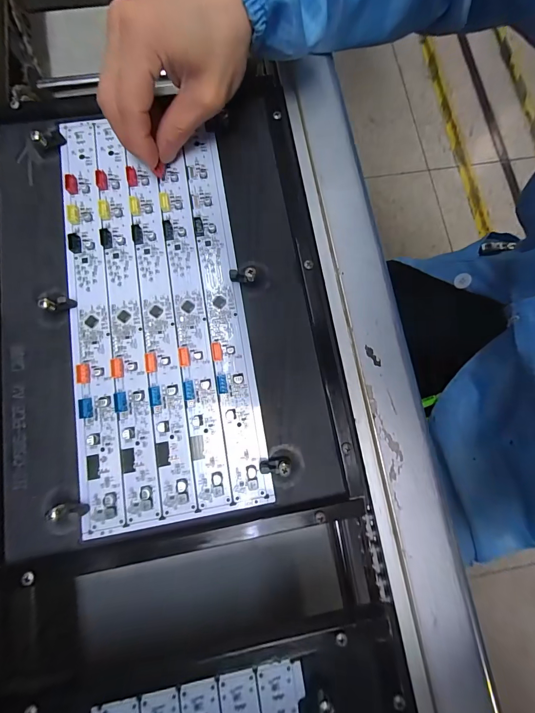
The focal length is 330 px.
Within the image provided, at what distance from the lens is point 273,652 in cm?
20.6

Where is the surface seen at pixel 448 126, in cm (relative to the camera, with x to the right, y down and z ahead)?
(62.3, -80.1, 104.7)

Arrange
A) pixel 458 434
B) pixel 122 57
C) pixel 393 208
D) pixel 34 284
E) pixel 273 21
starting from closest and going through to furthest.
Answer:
1. pixel 122 57
2. pixel 273 21
3. pixel 34 284
4. pixel 458 434
5. pixel 393 208

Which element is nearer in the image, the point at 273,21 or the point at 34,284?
the point at 273,21

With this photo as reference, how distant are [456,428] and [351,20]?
0.398 metres

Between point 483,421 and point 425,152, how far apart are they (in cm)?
108.4

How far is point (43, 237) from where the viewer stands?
230 mm

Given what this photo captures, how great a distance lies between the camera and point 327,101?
0.247m

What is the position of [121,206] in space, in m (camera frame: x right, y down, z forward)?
(-0.109, -0.115, 0.233)

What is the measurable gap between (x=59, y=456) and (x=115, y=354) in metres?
0.072

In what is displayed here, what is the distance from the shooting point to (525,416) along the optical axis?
0.352m

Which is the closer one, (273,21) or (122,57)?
(122,57)

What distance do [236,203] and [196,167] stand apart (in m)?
0.043

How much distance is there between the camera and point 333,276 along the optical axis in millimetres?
233

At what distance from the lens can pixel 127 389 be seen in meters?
0.224

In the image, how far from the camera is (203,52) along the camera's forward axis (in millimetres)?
173

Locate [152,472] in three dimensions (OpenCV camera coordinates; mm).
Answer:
(-74, 72, 221)

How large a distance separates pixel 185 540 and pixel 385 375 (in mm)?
162

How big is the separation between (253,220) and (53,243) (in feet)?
0.485

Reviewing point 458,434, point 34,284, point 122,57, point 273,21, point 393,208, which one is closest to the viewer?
point 122,57

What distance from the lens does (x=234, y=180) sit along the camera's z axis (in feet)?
0.801

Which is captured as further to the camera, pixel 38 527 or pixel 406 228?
pixel 406 228

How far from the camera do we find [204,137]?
0.241 metres
